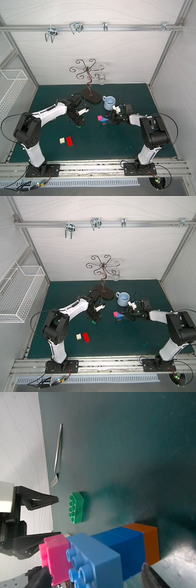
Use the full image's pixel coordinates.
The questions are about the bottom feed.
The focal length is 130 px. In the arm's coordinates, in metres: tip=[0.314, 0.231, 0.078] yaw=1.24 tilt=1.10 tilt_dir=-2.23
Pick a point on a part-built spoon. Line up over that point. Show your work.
Part-built spoon: at (130, 547)
Where the gripper would land: (120, 564)
Gap right in the image: about 0.002 m
Gap up in the image: about 0.013 m
Image right, in the arm's axes = (cos(yaw), sin(yaw)) = (cos(1.24), sin(1.24)) = (0.325, 0.946)
Image up, in the arm's axes = (-sin(yaw), cos(yaw)) = (-0.946, 0.325)
Move = gap right * image right + gap up * image up = 0.002 * (0.325, 0.946) + 0.013 * (-0.946, 0.325) = (-0.012, 0.006) m
Target = tip + move = (0.314, 0.231) + (-0.012, 0.006) = (0.302, 0.237) m
Length of the move = sqrt((-0.012)^2 + 0.006^2) = 0.013 m
Lined up to begin with (within 0.02 m)? 0.013 < 0.02, so yes
